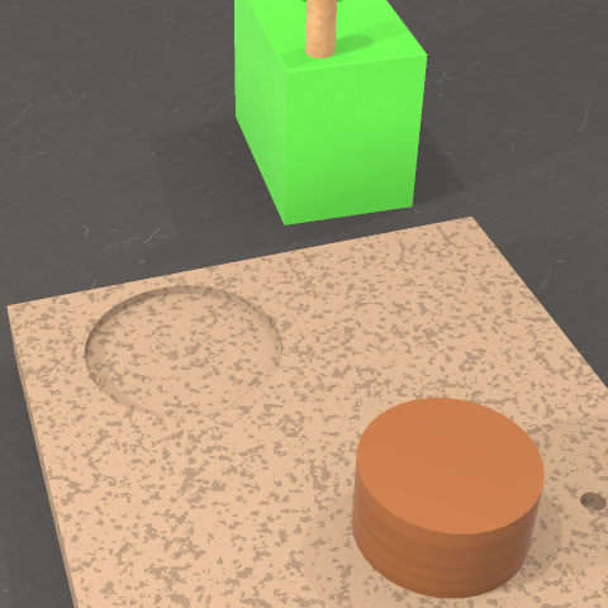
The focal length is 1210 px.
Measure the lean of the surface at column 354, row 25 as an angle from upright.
90°
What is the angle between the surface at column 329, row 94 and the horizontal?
90°
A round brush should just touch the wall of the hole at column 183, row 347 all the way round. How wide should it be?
2.1 inches
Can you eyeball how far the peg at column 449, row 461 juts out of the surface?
0.9 inches
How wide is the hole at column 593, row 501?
0.2 inches
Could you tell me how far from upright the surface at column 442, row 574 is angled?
0°
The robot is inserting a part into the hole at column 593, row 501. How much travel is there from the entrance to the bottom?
0.2 inches
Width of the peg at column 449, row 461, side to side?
1.6 inches
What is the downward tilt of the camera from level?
39°
